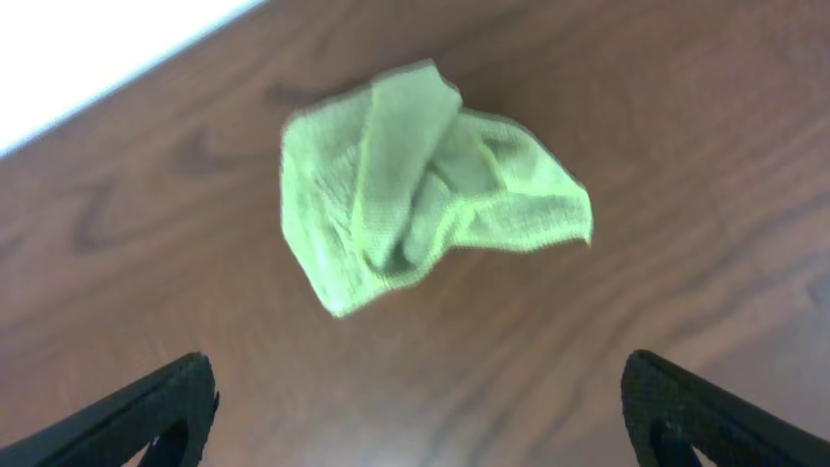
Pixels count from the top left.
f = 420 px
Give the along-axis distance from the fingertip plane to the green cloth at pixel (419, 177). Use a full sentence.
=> Looking down the gripper's axis, the fingertips are behind the green cloth by 4.8 inches.
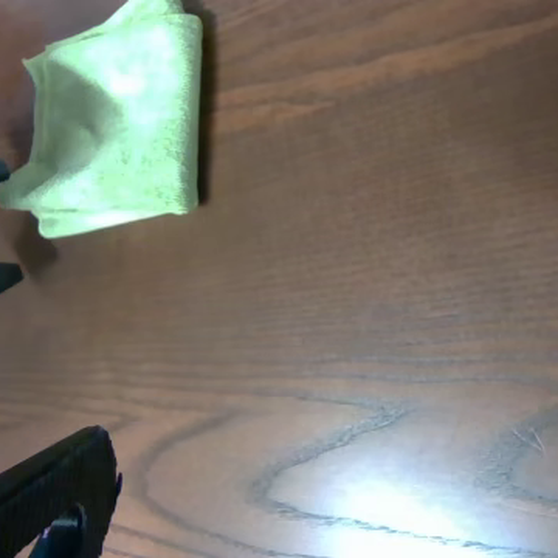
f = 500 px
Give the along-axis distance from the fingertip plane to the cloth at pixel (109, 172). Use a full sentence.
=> Looking down the gripper's axis, the fingertips are behind the cloth at pixel (109, 172) by 10.3 inches.
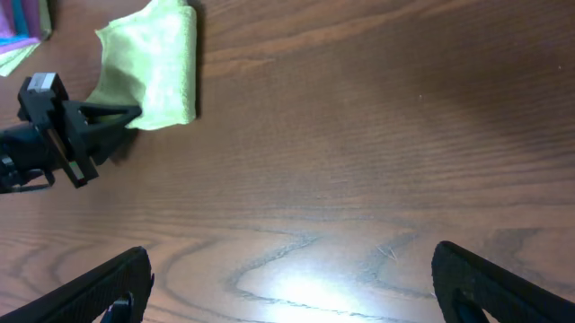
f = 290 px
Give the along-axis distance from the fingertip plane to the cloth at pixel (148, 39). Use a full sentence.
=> Looking down the gripper's axis, the fingertips are behind the cloth at pixel (148, 39) by 11.9 inches.
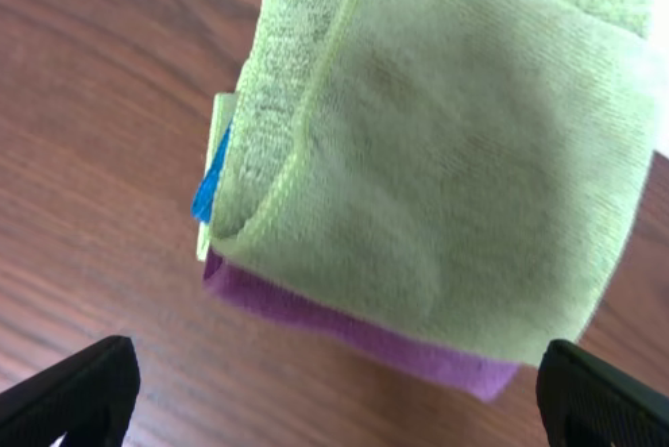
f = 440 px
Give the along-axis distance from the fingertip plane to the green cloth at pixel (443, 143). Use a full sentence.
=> Looking down the gripper's axis, the fingertips are behind the green cloth at pixel (443, 143) by 3.0 inches.
